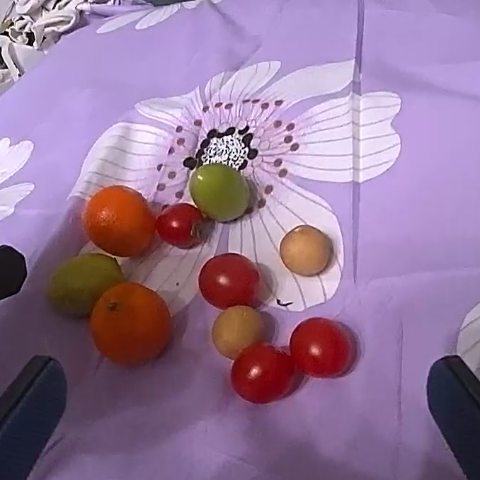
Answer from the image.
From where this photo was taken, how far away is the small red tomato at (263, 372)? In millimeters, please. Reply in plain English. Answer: From the viewpoint of this photo, the small red tomato at (263, 372) is 179 millimeters away.
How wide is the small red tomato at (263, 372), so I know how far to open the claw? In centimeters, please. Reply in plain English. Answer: Width-wise, the small red tomato at (263, 372) comes in at 3 centimeters.
